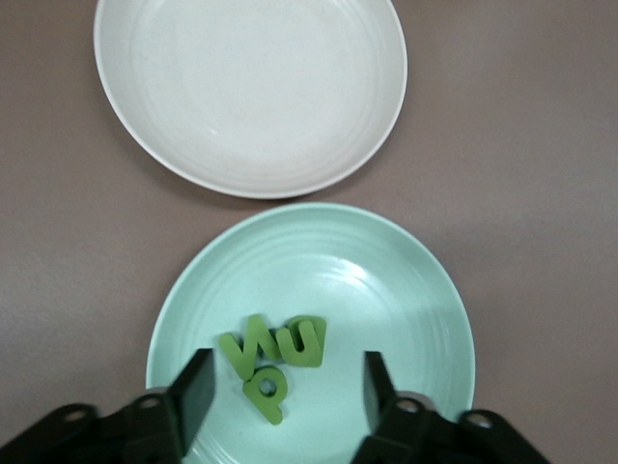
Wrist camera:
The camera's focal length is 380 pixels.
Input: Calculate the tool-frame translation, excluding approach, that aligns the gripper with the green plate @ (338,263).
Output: 1.1 in to the right, 1.4 in up.
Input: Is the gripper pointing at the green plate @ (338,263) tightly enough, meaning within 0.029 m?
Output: No.
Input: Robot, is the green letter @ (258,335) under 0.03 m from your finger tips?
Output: No.
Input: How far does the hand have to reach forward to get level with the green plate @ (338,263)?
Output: Approx. 3.5 in.
